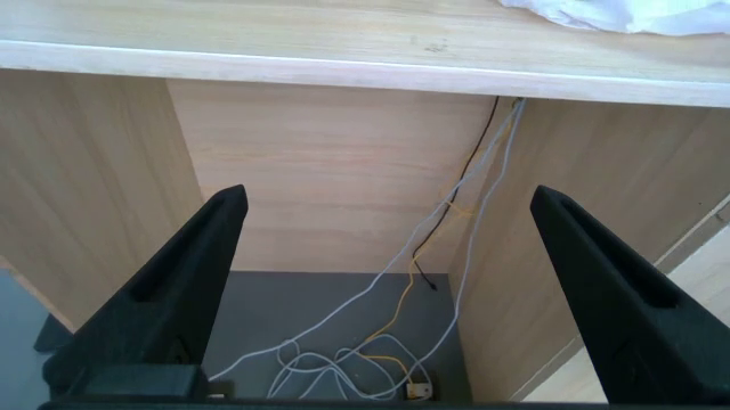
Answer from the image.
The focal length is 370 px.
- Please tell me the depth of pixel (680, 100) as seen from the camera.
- Close to 291 millimeters.
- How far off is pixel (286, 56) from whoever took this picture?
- Somewhere near 267 millimeters.
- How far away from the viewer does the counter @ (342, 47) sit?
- Depth: 278 millimeters.
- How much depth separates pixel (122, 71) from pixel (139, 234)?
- Around 431 millimeters, I think.
